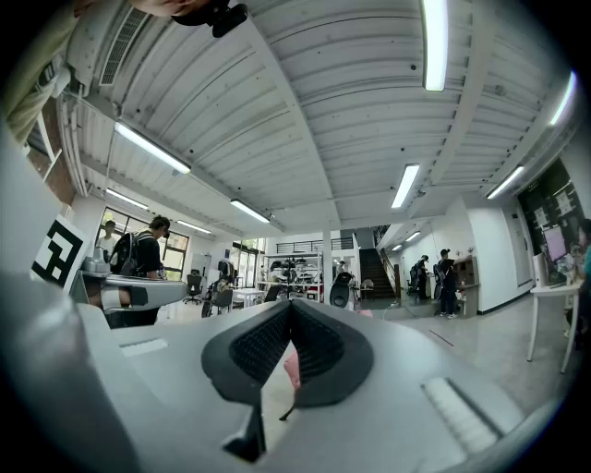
How much is the distance from the point at (349, 201) to the point at (388, 309) (m)? Round it. Digits only.
=> 2.9
How far away from the viewer does the point at (240, 189) sit (m)? Round it. Digits only.
=> 2.6
Work out whether the point at (275, 123) or the point at (349, 201) is the more distant one.
=> point at (349, 201)
How far back from the lens is the point at (184, 181) (m)? Round it. Digits only.
=> 2.3
How far does the point at (371, 186) lie from the point of view of this shot (m)? Round it. Digits only.
=> 2.4
How far does the point at (271, 114) lie from the point of view of this shot (m)? Round it. Digits only.
=> 1.3
Distance of the point at (388, 309) from the lens (m)? Round it. Digits only.
=> 2.8
